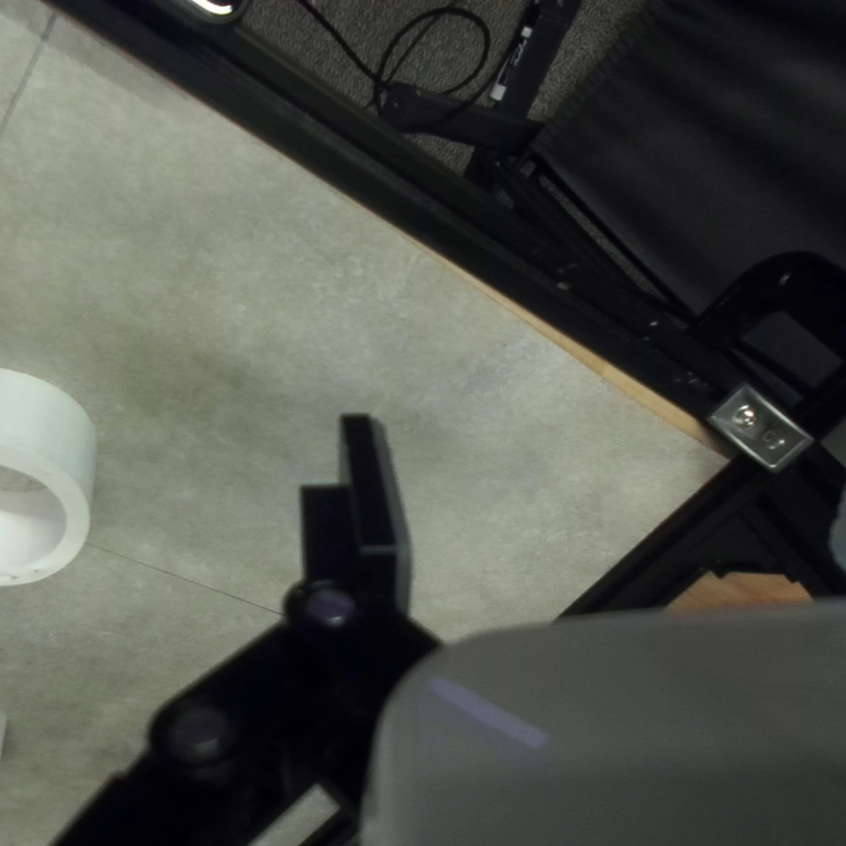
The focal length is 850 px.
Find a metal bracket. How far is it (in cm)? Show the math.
Location: (747, 418)
Opposite edges: (725, 399), (794, 458)
Size in the image = √((794 − 725)² + (458 − 399)²) = 91 px
Real size ≈ 3.4 cm
Distance from the camera = focal length × real size ÷ size in the image = 850 × 3.4 ÷ 91 = 31.8 cm
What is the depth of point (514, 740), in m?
0.071
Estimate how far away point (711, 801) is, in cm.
6.5
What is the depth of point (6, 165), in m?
0.239
